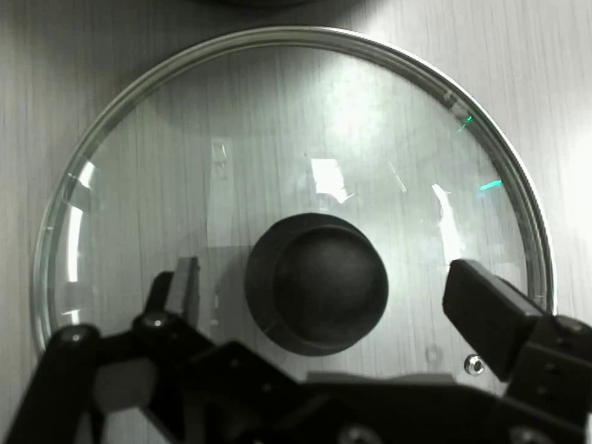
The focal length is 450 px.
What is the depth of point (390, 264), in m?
0.230
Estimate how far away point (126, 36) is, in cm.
23.7
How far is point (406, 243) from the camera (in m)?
0.232
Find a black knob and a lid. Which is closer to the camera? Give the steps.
Black knob: at (315, 269), depth ≈ 16.6 cm
Lid: at (293, 152), depth ≈ 23.4 cm
Compare the depths: 16.6 < 23.4
Answer: black knob
